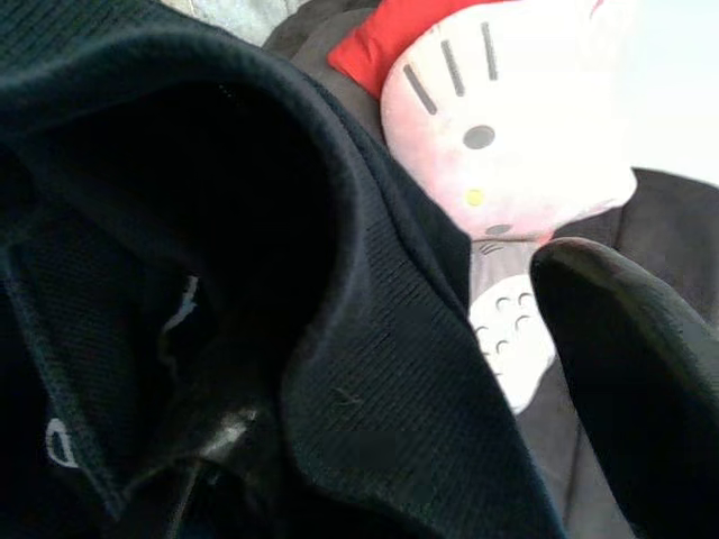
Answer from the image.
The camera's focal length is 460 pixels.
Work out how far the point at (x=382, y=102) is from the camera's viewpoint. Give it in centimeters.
Around 59.8 cm.

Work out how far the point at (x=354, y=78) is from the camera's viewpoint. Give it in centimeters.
Around 62.8 cm.

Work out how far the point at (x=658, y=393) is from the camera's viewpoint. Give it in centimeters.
Around 6.2 cm.

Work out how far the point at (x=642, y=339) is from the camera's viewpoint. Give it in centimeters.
Around 6.5 cm.

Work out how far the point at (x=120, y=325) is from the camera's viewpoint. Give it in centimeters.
Around 7.8 cm.

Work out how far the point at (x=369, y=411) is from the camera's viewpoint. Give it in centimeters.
Around 6.0 cm.

